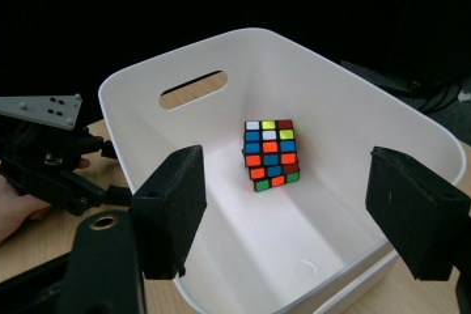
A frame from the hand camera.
(1) Looking at the picture, what's the actual width of the scrambled colour cube?
Solution: roughly 55 mm
(2) How far is the scrambled colour cube from where the picture was taken?
Solution: roughly 301 mm
